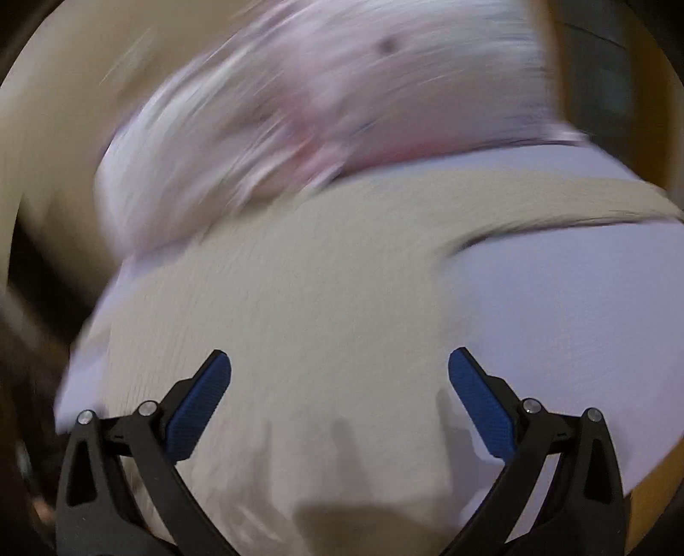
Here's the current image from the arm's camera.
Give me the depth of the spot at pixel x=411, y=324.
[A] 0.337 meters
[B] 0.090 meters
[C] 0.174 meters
C
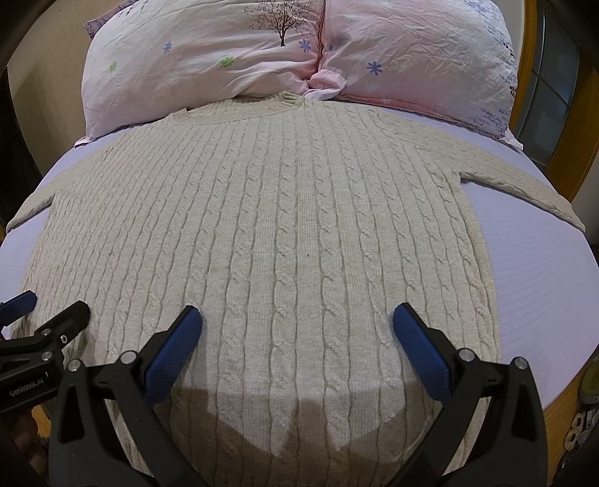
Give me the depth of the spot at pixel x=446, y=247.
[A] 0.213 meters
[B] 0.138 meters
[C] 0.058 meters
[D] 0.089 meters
B
